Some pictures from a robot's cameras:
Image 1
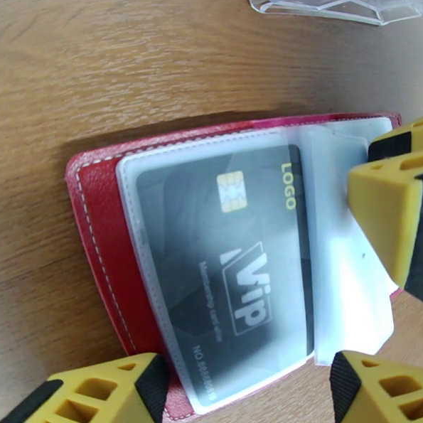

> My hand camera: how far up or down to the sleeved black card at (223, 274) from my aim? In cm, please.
up: 2.9 centimeters
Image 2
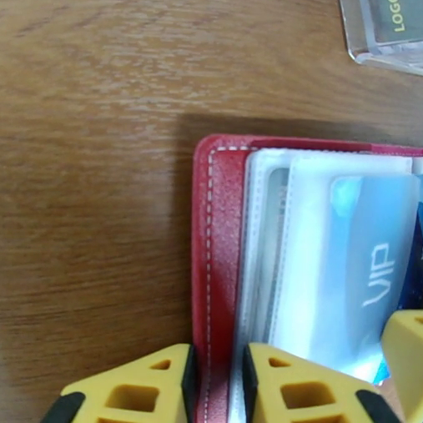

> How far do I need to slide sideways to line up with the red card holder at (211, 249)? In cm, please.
left: 0.6 centimeters
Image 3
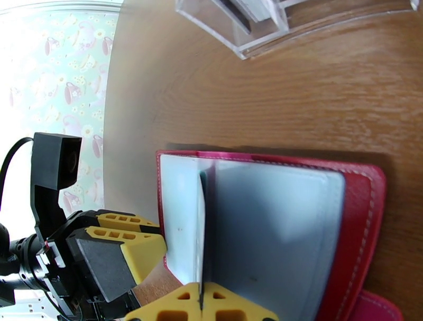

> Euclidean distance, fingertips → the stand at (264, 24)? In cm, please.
12.0 centimeters
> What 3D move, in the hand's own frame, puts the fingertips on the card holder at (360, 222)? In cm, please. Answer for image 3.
right: 4.5 centimeters, up: 4.6 centimeters, back: 1.5 centimeters
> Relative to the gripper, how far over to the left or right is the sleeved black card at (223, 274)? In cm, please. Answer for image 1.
left: 1.1 centimeters
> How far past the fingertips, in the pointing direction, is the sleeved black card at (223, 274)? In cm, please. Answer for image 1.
1.1 centimeters
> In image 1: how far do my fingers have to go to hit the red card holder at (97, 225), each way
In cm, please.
left: 4.2 centimeters, up: 5.0 centimeters, forward: 0.3 centimeters
